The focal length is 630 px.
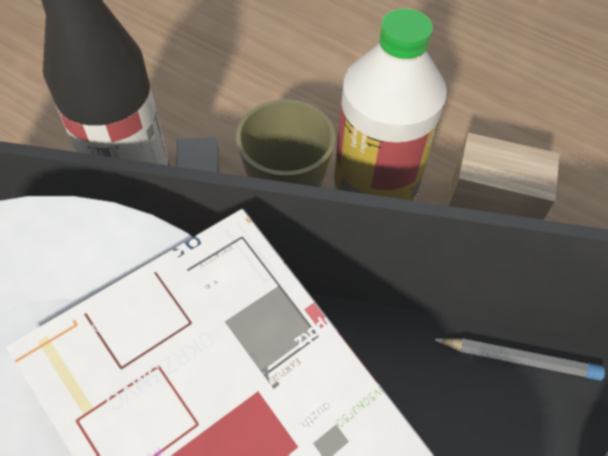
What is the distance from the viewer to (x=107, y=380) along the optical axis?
28.4 cm

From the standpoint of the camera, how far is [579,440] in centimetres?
40.0

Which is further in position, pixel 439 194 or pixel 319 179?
pixel 439 194

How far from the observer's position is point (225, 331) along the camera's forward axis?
0.999 ft

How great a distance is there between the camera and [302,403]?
0.297 metres

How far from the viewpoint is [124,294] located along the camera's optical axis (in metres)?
0.302

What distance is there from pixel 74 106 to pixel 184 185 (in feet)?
0.270

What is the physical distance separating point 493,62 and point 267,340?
406mm

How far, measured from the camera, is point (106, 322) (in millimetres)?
295

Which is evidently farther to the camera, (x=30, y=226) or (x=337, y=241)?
(x=337, y=241)

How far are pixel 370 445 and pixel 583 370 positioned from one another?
0.196 meters

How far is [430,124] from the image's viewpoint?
40.8 cm

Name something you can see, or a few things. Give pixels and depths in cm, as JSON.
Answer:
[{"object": "cup", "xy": [286, 142], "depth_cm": 48.2}, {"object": "block", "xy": [503, 178], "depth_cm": 44.5}, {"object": "bottle", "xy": [389, 111], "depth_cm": 39.2}, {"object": "pencil", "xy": [526, 357], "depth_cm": 42.0}]

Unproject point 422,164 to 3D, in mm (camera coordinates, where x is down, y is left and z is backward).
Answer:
(-45, -84, -447)

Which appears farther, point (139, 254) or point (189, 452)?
point (139, 254)

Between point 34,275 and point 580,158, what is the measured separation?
1.430 ft

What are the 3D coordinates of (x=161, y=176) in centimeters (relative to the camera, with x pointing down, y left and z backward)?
(-3.0, 8.2, -36.1)

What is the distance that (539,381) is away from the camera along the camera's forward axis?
42.1 cm
